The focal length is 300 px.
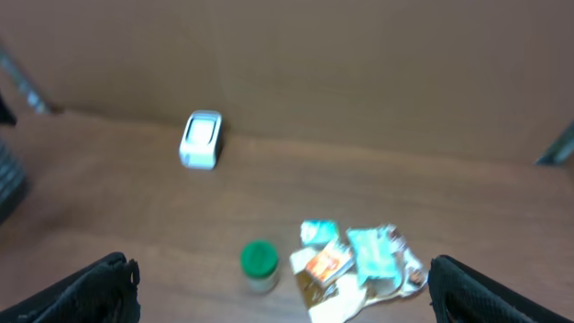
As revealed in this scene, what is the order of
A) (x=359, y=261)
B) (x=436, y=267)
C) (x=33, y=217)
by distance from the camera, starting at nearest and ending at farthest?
(x=436, y=267) → (x=359, y=261) → (x=33, y=217)

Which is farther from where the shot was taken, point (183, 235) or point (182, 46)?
point (182, 46)

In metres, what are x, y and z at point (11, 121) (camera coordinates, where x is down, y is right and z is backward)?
(-0.066, -0.452, -0.484)

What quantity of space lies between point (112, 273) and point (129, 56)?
2.705ft

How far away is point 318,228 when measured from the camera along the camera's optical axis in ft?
2.04

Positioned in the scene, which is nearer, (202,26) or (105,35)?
(202,26)

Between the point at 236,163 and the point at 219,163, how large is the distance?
0.04 m

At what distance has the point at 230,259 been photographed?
0.61 metres

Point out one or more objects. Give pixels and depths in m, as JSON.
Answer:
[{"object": "plain cardboard wall", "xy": [363, 51], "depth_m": 0.627}]

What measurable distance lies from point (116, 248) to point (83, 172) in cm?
29.0

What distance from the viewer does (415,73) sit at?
640mm

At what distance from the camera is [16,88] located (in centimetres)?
94.9

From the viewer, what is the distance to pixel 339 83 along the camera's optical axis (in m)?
0.70

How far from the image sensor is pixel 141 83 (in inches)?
32.50

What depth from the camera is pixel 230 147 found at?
2.774 feet

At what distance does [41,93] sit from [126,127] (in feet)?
1.01

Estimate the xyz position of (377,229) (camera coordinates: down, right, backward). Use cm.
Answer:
(13.7, 18.2, -59.7)

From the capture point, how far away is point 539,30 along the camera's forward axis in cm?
53.1
